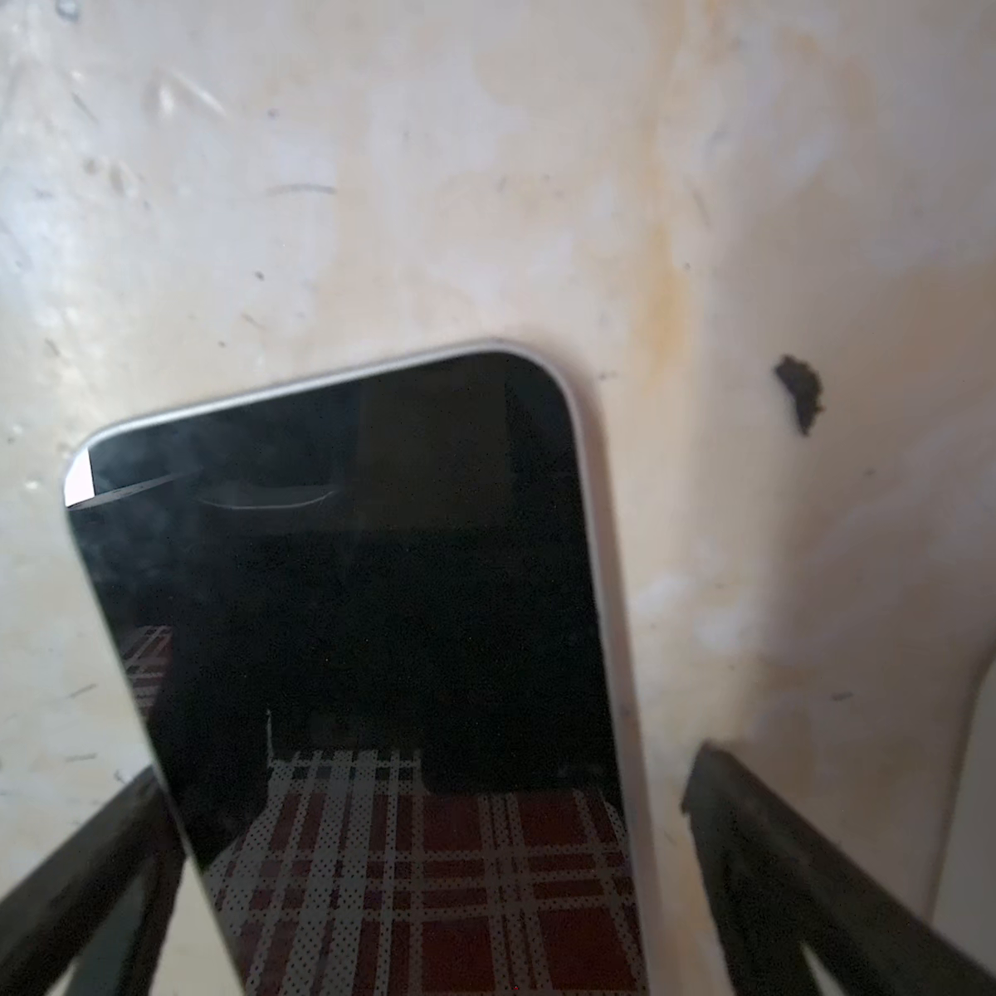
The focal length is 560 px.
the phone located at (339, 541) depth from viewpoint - 8.5 cm
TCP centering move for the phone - Left 1.5 cm, up 4.3 cm
